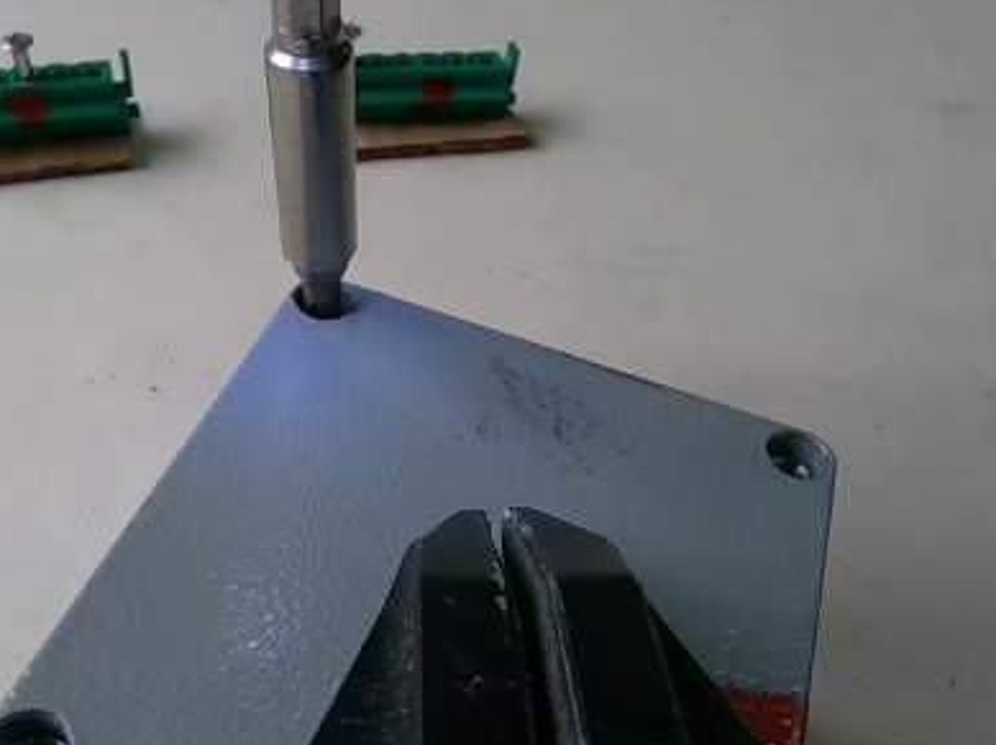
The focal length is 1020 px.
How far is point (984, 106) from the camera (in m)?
0.282
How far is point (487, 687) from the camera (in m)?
0.069
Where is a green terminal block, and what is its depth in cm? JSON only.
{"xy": [405, 88], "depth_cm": 23.7}
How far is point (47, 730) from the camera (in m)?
0.095
